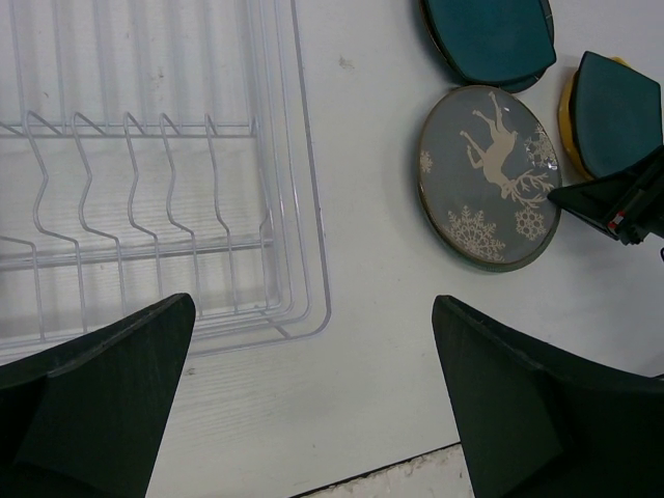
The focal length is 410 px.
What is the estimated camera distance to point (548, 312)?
0.519 m

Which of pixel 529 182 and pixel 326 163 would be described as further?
pixel 529 182

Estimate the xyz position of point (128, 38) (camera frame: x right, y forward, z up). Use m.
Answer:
(-0.181, 0.364, 0.197)

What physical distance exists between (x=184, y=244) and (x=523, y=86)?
44.5 centimetres

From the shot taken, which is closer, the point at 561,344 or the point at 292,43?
the point at 292,43

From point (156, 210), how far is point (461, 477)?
0.433 metres

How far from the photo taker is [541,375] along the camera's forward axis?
75mm

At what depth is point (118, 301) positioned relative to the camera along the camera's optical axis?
348mm

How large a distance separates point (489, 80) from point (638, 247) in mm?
352

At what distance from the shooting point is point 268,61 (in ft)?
1.348

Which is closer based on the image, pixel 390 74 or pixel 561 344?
pixel 390 74

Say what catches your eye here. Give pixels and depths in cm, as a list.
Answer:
- dish rack [156, 208]: 36.4 cm
- yellow-orange plate [564, 114]: 53.3 cm

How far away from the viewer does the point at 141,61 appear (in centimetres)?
36.7

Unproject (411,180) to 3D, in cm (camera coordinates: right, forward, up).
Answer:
(9.5, 46.1, 8.6)

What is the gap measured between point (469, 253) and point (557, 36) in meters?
0.365

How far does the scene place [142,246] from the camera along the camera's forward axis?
0.357 metres

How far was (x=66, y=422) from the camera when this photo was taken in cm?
7.8

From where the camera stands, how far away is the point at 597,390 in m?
0.060
